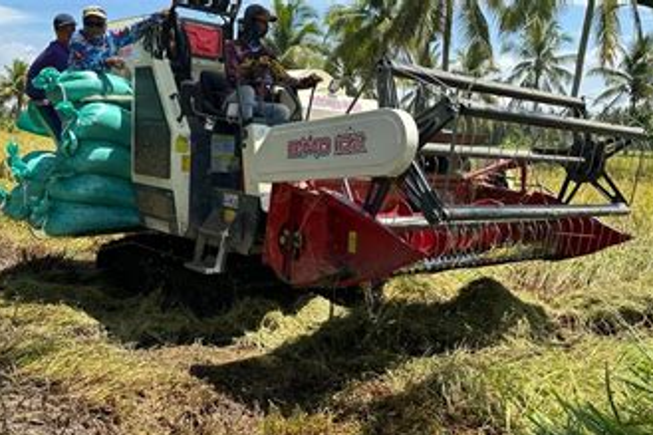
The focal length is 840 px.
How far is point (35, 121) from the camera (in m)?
7.20
